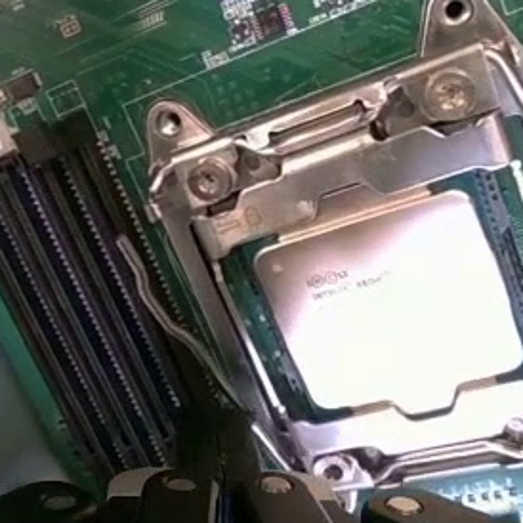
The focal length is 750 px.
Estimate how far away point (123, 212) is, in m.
0.16
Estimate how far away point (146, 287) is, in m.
0.17
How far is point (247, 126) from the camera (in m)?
0.14
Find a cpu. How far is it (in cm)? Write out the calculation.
Pixel: (392, 304)
Endpoints: (291, 352), (501, 277)
Span in the image = √((501 - 291)² + (352 - 277)²) = 223 px
Physical span ≈ 4.3 cm
Depth = focal length · physical span / span in the image = 750 · 4.3 / 223 = 14.5 cm
